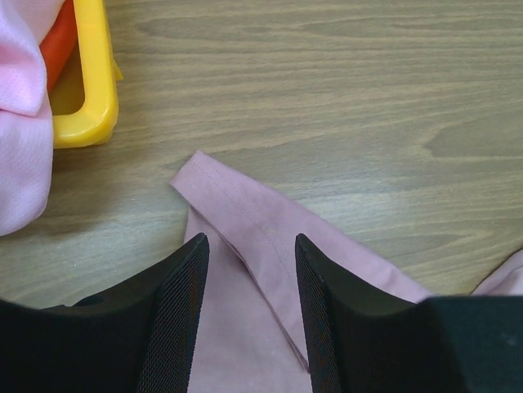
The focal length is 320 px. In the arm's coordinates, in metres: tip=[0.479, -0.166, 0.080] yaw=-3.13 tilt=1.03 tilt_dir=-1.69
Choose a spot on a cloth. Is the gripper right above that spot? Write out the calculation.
Cloth: at (249, 351)
Spot straight below the gripper: (236, 242)
Offset right in the picture ≈ 0.009 m
Offset up in the picture ≈ -0.068 m
Picture right, in the arm's axes = (cos(yaw), sin(yaw)) = (cos(-3.13), sin(-3.13)) = (-1.000, -0.012)
Picture up, in the arm's axes = (-sin(yaw), cos(yaw)) = (0.012, -1.000)
Move = offset right · picture right + offset up · picture up = 0.009 · (-1.000, -0.012) + (-0.068) · (0.012, -1.000) = (-0.010, 0.068) m
Target = tip + move = (0.479, -0.166) + (-0.010, 0.068) = (0.469, -0.098) m
Length of the move = √((-0.010)² + 0.068²) = 0.069 m
Lined up (within 0.02 m)? 0.069 ≥ 0.02, so no
